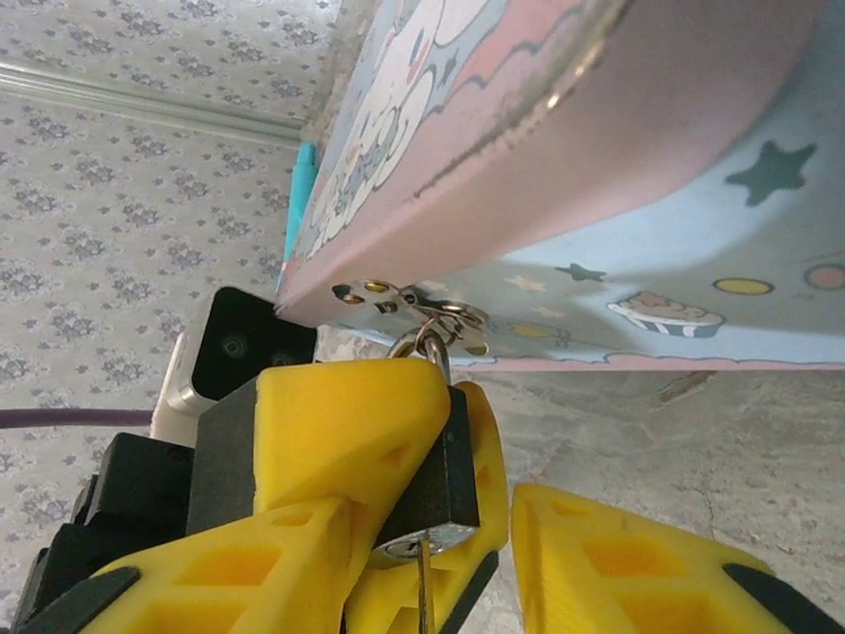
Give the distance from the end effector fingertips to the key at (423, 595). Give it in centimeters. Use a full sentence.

The Euclidean distance from the gripper fingertips to the key at (423, 595) is 1.7 centimeters.

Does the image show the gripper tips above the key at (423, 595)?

Yes.

